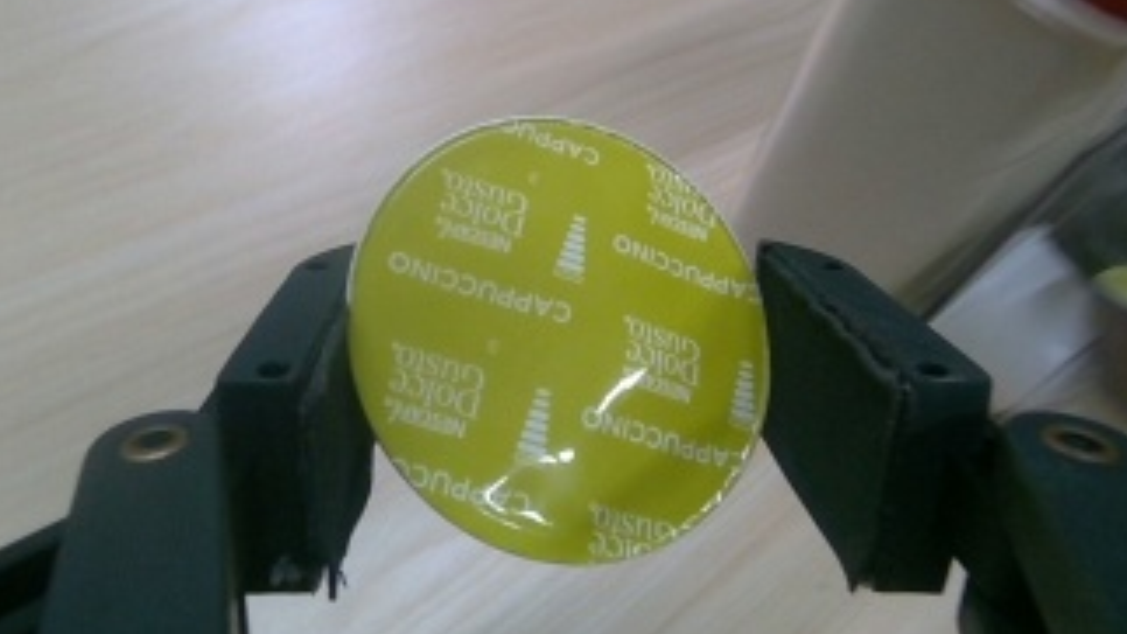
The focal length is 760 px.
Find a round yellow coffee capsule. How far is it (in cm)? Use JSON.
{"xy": [558, 338], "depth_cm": 8.2}
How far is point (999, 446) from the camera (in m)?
0.07
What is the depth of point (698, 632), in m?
0.20
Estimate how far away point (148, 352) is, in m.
0.23
